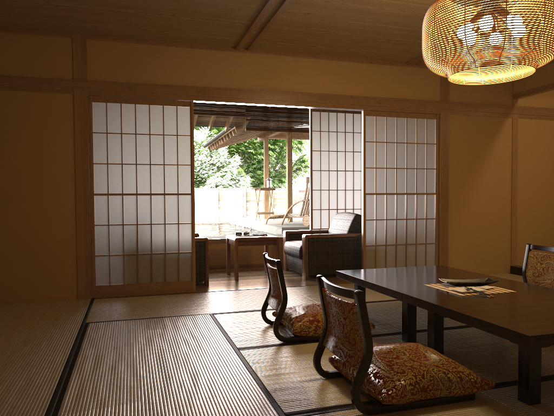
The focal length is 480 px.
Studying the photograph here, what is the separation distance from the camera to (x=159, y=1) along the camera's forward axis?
12.4 feet

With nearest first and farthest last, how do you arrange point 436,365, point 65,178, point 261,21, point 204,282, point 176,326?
point 436,365 → point 176,326 → point 261,21 → point 65,178 → point 204,282

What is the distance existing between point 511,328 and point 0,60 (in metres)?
4.56

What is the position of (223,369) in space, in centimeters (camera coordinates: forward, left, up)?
(266, 30, -84)

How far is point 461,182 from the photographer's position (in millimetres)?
5783

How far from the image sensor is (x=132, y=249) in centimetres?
792

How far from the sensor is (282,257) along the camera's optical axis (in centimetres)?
692

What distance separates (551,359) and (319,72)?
3.59 m

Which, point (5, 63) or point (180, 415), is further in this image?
point (5, 63)

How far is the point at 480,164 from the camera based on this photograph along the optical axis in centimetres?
585

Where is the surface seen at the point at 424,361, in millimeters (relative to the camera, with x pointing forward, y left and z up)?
(2290, -704, -686)

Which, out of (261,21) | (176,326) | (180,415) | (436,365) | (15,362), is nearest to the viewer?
(180,415)

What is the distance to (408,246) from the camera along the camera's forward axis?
350 inches

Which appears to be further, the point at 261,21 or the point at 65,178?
the point at 65,178

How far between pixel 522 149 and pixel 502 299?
12.9 feet

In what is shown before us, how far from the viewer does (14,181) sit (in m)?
4.38

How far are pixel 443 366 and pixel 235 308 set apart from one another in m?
2.23

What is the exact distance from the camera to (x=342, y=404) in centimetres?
219

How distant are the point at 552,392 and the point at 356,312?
3.58ft

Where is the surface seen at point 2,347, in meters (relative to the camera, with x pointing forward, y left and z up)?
(3.08, 1.76, -0.83)

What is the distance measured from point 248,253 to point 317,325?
368cm

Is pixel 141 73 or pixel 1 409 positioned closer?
pixel 1 409

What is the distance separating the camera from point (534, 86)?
5.64 m
